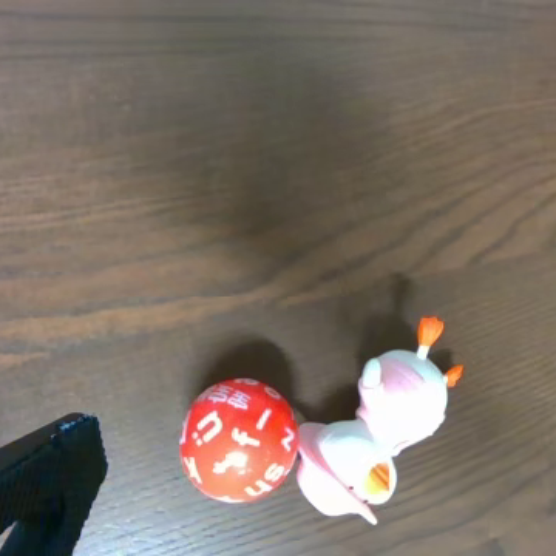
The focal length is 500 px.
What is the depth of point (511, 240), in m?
0.381
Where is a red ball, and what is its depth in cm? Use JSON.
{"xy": [238, 442], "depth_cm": 24.6}
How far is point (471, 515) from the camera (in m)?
0.329
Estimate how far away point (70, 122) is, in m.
0.326
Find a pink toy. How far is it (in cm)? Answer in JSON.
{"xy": [348, 448], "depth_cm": 27.5}
